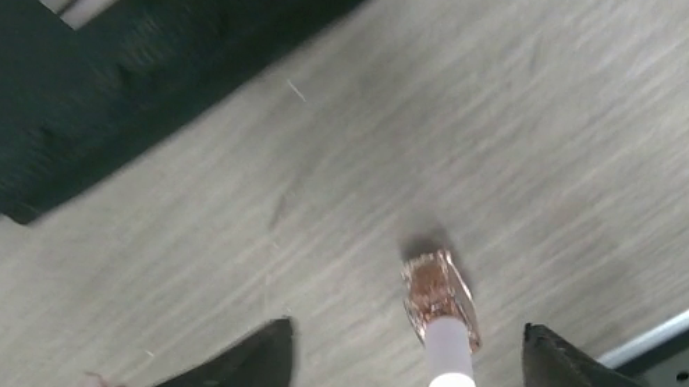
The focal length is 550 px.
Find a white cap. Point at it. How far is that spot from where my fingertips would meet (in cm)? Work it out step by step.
Where the fingertips would meet: at (406, 334), depth ≈ 14.9 cm
White cap: at (447, 341), depth ≈ 18.9 cm
Ahead = object depth − fingertip depth = 18.9 − 14.9 = 4.0 cm
Right of the fingertips ≈ 1.3 cm
Down from the fingertips ≈ 0.8 cm
Distance = √(ahead² + right² + down²) = √(4.0² + 1.3² + 0.8²) = 4.3 cm
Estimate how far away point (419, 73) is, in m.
0.192
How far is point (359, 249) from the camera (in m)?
0.226
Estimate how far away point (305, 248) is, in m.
0.225
